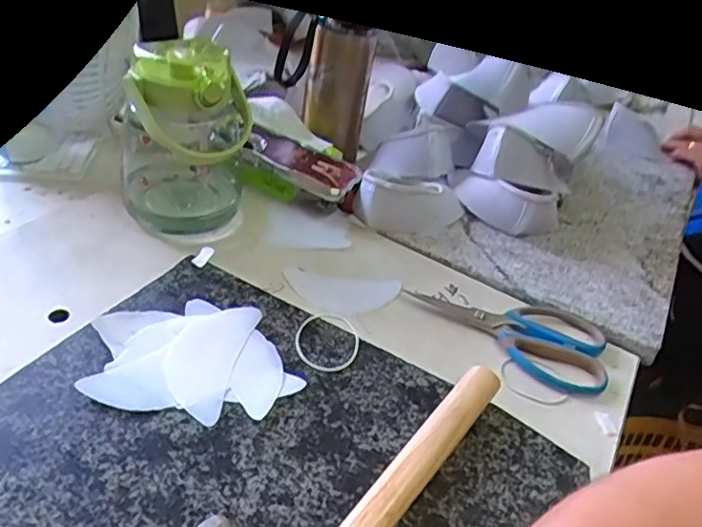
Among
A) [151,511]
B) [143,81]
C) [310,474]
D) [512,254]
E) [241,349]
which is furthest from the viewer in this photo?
[512,254]

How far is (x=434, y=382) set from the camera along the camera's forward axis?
0.457 m

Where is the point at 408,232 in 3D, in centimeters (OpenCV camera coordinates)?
(6.3, -3.4, 64.8)

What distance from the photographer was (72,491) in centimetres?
34.6

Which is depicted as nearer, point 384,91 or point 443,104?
point 443,104

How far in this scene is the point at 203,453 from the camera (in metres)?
0.379

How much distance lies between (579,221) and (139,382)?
21.62 inches

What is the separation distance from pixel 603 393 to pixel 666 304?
160mm

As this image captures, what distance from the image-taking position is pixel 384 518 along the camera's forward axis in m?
0.341

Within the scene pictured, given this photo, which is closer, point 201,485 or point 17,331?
point 201,485

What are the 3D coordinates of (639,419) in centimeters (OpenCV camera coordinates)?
(52.2, 28.2, 106.8)

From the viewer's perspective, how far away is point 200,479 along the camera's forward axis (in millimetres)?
364

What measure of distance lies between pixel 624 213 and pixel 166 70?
58.3 cm

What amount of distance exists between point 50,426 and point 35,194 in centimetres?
33.7

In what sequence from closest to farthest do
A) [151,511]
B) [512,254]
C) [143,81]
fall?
1. [151,511]
2. [143,81]
3. [512,254]

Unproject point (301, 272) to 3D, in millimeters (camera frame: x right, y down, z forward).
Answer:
(-48, 9, 577)

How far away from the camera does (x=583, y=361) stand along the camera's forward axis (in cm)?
52.1

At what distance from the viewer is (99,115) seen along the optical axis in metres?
0.733

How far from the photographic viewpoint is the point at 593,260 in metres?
0.659

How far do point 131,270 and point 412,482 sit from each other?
1.052ft

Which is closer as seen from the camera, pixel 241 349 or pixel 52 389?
pixel 52 389

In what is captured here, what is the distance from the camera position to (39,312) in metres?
0.479

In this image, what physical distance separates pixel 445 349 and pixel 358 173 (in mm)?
254
